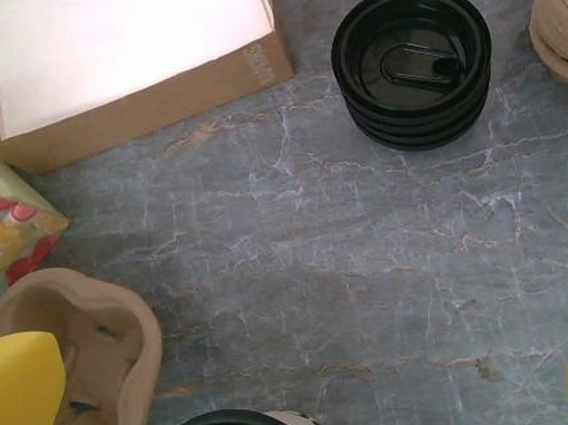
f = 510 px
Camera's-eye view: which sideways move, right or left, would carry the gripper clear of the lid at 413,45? left
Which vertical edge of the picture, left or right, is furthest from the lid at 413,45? left
